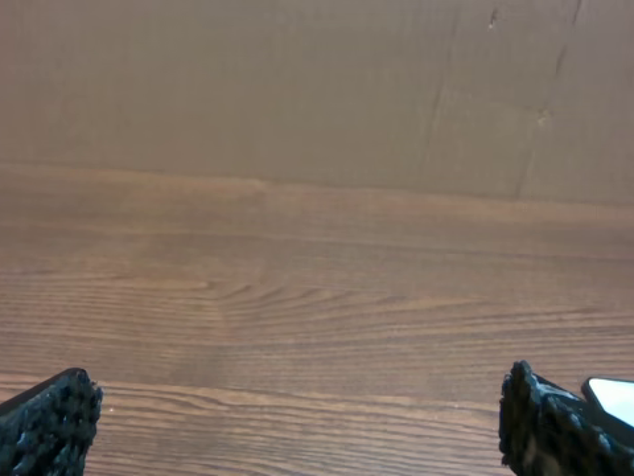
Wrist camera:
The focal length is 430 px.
How far away from the viewer does the point at <252, 273> sit (millimetres)? No need to be exact. Return JSON.
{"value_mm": 420}
How far away from the viewer does the point at <531, 229> sit (millimetres)? No need to be exact. Return JSON.
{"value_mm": 549}
How far away from the viewer does the point at <350, 356> sit (millimetres)? No need to be exact. Return JSON.
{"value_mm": 334}
How far away from the viewer does the point at <145, 77> sit (millimetres)? No need to be exact. Return JSON.
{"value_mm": 554}
How far away from the viewer does the point at <98, 303> sit (millimetres)? No need to be exact. Return JSON.
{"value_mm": 361}
How far away from the viewer does the point at <606, 138> sit (millimetres)? No need to be exact. Return JSON.
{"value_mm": 597}
